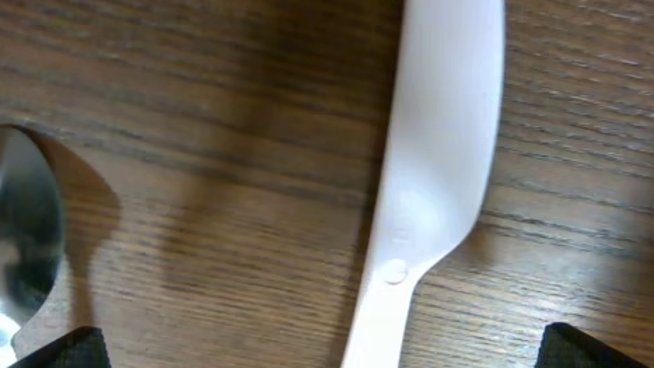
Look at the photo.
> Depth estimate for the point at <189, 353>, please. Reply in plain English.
The picture puts the point at <189, 353> at a depth of 4.6 inches.
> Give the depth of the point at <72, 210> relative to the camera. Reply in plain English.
Along the camera's viewing axis, the point at <72, 210> is 4.0 inches out.
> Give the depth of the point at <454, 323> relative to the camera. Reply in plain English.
The distance between the camera and the point at <454, 323> comes out to 4.5 inches.
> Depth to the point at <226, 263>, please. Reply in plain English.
The picture puts the point at <226, 263> at a depth of 4.2 inches.
